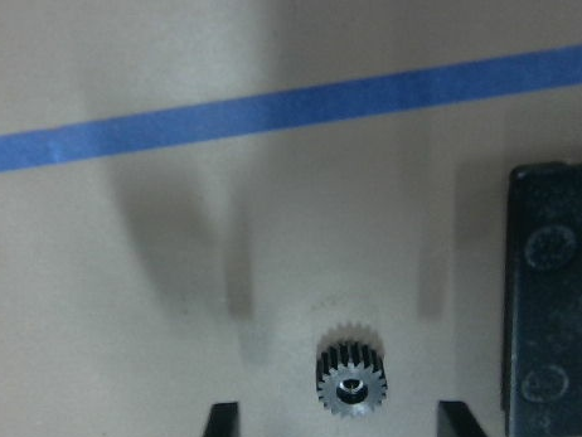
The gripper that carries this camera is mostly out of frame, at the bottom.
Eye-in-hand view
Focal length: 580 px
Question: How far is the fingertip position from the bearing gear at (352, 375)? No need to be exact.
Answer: about 2 centimetres

